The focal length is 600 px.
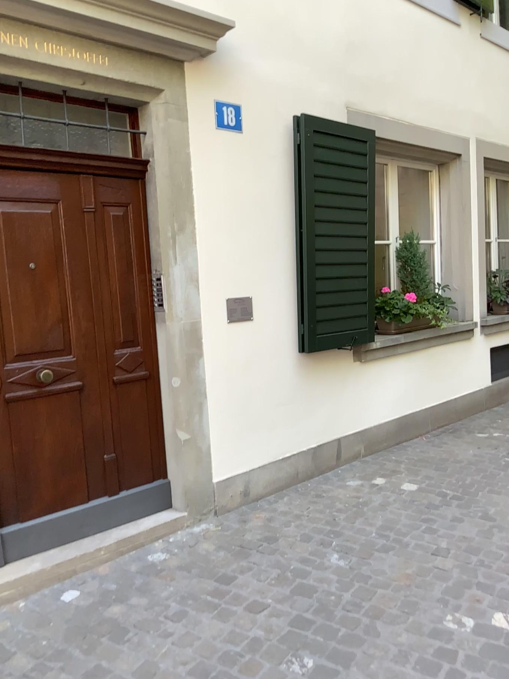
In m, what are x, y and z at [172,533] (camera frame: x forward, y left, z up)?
(3.31, 0.45, -1.07)

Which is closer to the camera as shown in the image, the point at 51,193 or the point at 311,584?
the point at 311,584

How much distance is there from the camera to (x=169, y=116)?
327 centimetres

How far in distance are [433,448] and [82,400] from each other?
9.04 feet

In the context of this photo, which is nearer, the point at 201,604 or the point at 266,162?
the point at 201,604

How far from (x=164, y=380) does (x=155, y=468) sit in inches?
20.7

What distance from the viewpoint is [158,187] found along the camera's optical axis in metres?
3.30

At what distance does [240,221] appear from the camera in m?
3.65

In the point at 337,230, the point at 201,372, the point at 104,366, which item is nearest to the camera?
the point at 104,366

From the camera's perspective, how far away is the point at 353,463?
14.4 ft

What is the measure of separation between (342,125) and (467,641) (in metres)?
3.14

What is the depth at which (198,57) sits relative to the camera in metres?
3.30

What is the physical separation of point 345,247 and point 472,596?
92.3 inches

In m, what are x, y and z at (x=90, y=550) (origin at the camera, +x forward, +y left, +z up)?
(3.01, 0.82, -1.06)

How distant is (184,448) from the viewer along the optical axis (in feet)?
11.3

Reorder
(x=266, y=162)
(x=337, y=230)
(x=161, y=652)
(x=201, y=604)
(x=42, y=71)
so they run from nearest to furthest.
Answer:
(x=161, y=652) < (x=201, y=604) < (x=42, y=71) < (x=266, y=162) < (x=337, y=230)

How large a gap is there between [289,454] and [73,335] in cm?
164

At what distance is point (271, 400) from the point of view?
388 cm

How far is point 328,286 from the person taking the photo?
13.4 ft

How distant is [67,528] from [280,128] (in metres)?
2.66

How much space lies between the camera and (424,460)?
14.3 ft

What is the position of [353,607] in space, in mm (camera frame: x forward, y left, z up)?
(2553, -423, -1137)

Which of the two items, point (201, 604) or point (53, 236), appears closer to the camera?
point (201, 604)
